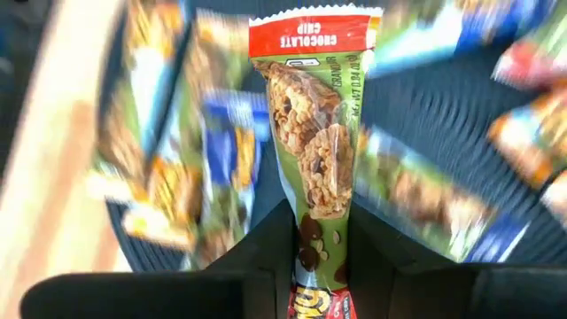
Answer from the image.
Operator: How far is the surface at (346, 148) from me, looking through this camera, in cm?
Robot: 8.2 cm
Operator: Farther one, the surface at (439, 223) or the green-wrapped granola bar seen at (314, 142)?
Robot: the surface at (439, 223)
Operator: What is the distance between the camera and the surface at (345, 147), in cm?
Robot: 8.2 cm
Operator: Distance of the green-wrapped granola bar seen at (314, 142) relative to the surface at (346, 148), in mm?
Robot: 10 mm
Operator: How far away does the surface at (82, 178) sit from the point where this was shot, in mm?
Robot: 194 mm
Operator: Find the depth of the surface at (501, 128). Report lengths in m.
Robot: 0.155 m
